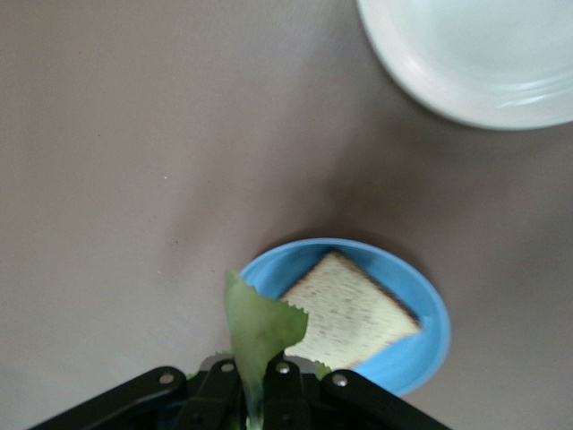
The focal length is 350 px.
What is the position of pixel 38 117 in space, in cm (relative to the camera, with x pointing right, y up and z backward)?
(-22.0, 8.7, -30.1)

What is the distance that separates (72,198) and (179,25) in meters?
0.20

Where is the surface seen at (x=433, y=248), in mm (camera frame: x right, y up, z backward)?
(120, -27, -286)

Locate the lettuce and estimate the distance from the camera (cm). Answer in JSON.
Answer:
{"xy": [256, 326], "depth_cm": 13.0}

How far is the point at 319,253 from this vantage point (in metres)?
0.30

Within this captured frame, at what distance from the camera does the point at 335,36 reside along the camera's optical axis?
22.6 cm

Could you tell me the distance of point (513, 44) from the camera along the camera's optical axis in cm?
20.7

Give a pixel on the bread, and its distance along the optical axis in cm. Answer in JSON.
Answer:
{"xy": [351, 313], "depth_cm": 31.3}

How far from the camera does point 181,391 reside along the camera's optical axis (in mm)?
108

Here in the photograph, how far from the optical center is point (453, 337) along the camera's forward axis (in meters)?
0.32

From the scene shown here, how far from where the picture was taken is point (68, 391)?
50.2 cm

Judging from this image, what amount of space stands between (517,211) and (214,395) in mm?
256

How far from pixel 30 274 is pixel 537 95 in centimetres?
51.2

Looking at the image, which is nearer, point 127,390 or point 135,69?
point 127,390

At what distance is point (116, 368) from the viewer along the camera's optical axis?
0.45 meters

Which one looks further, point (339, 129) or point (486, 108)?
point (339, 129)

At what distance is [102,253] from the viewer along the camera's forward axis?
36.1cm

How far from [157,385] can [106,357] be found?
0.42 metres

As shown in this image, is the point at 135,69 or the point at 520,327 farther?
the point at 520,327
